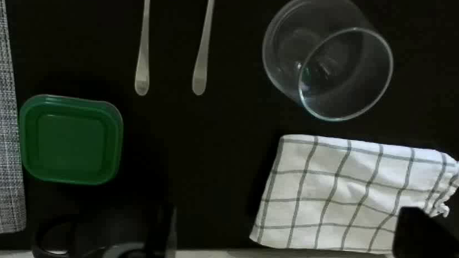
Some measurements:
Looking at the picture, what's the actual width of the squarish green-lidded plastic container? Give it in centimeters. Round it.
9

